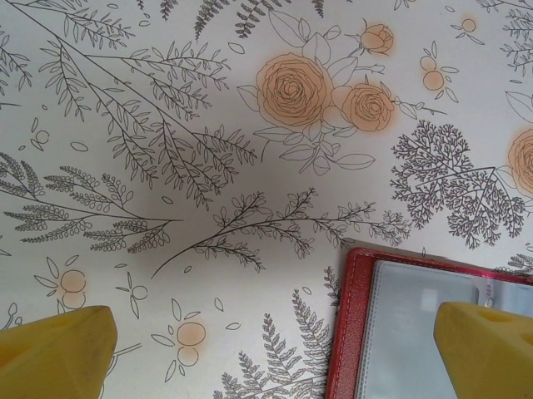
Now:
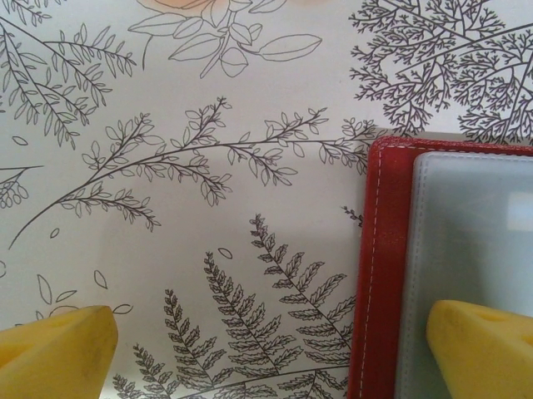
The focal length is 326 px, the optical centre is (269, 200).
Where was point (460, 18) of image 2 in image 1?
[451, 158]
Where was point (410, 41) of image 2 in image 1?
[424, 168]
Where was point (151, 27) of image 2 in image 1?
[269, 134]
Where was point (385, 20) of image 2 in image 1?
[411, 153]
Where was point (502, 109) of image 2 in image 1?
[470, 214]
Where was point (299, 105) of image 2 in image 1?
[359, 199]
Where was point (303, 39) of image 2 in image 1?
[364, 157]
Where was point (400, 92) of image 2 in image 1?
[417, 198]
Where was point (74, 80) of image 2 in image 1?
[212, 162]
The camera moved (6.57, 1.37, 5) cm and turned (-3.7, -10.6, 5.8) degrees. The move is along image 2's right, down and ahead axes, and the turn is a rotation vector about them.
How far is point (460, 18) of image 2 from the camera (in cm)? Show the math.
Match in image 1: (451, 158)
Lens distortion: small
Corrected for the turn = (451, 158) rotated by (3.7, 10.6, -5.8) degrees = (536, 105)
Disparity in y = 105 - 18 = 87 px
Pixels from centre = 105 - 200 = -95 px
Depth = (focal length · move down - pixels from centre · move ahead) / disparity = (326 · 1.37 - (-95) · 5) / 87 = (446.62 - (-475)) / 87 = 921.62 / 87 = 10.6 cm
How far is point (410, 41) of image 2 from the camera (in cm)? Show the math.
Match in image 1: (424, 168)
Lens distortion: small
Corrected for the turn = (424, 168) rotated by (3.7, 10.6, -5.8) degrees = (502, 121)
Disparity in x = 502 - 410 = 92 px
Pixels from centre = 502 - 269 = 233 px
Depth = (focal length · move right - pixels from centre · move ahead) / disparity = (326 · 6.57 - 233 · 5) / 92 = (2141.82 - 1165) / 92 = 976.82 / 92 = 10.6 cm
